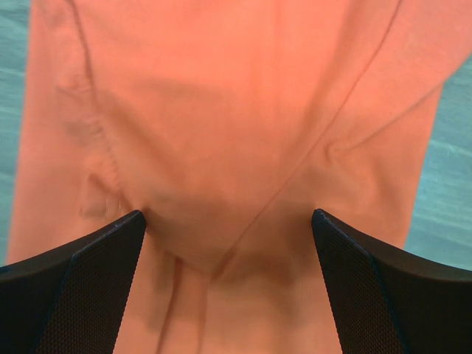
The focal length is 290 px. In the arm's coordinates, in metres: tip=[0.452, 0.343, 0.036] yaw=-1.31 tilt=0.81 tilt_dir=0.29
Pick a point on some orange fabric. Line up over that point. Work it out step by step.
Orange fabric: pixel (223, 118)
Spot straight below the gripper: (226, 215)
Error right in the image ≈ -0.001 m
Error up in the image ≈ 0.051 m
Image right, in the arm's axes = (cos(yaw), sin(yaw)) = (cos(-1.31), sin(-1.31)) = (0.258, -0.966)
Image up, in the arm's axes = (-sin(yaw), cos(yaw)) = (0.966, 0.258)
Move = error right × image right + error up × image up = -0.001 × (0.258, -0.966) + 0.051 × (0.966, 0.258) = (0.049, 0.014) m
New position = tip + move = (0.452, 0.343) + (0.049, 0.014) = (0.501, 0.357) m
Distance to move = √(0.049² + 0.014²) = 0.051 m
Lined up already (within 0.02 m)? 0.051 ≥ 0.02, so no
